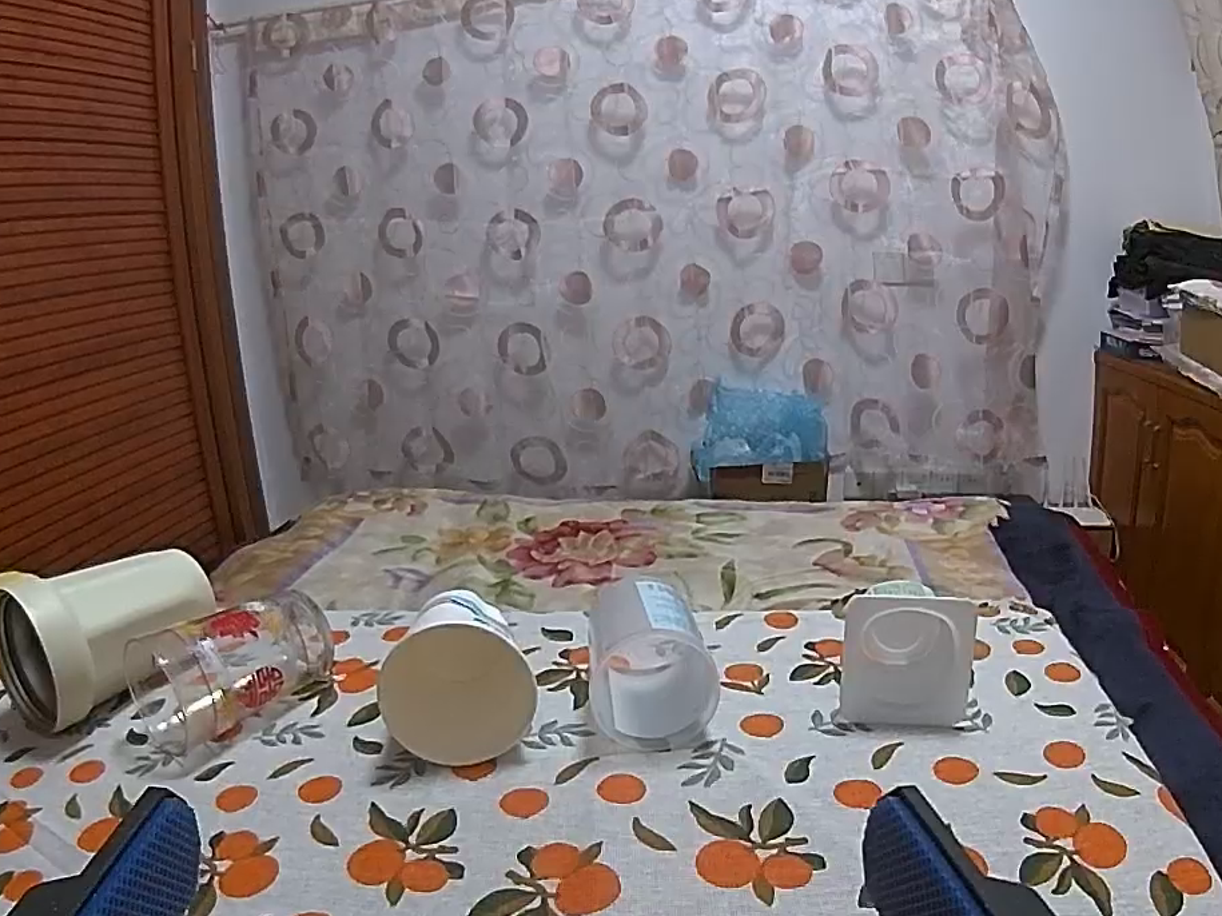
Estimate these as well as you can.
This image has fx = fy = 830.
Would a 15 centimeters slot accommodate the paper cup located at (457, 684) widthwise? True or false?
true
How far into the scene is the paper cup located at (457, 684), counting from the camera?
364 millimeters
